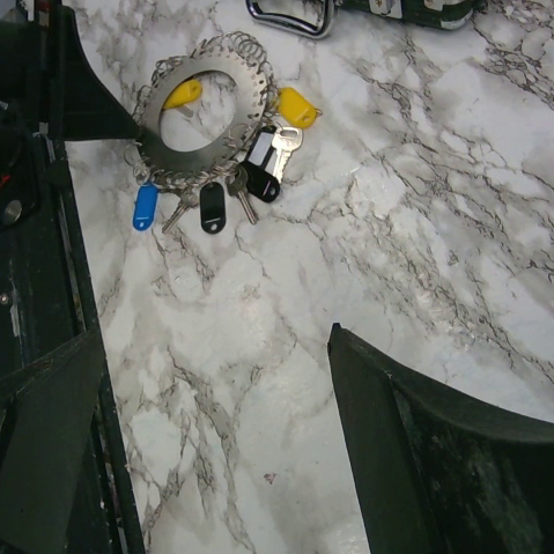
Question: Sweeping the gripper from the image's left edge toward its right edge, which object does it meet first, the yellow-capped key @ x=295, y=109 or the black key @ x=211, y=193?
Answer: the black key

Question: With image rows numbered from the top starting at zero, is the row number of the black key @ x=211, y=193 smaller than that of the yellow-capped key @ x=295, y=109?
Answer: no

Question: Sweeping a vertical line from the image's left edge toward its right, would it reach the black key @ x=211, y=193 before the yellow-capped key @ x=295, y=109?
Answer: yes

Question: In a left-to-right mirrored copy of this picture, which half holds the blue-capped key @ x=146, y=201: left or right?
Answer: right

